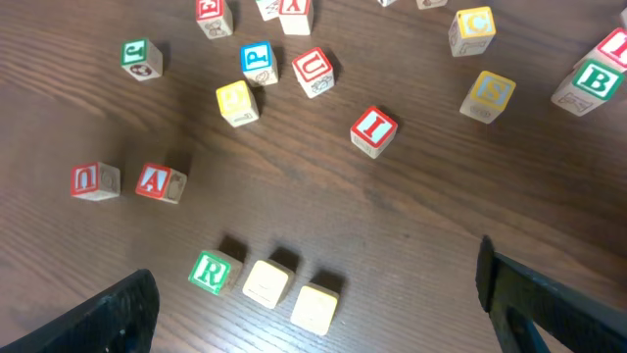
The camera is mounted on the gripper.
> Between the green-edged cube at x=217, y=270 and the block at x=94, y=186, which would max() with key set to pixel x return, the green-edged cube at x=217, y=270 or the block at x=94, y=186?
The green-edged cube
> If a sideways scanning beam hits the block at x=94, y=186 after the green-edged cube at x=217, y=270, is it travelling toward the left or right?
Left
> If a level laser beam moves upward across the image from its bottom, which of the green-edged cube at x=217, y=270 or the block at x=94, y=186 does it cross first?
The green-edged cube
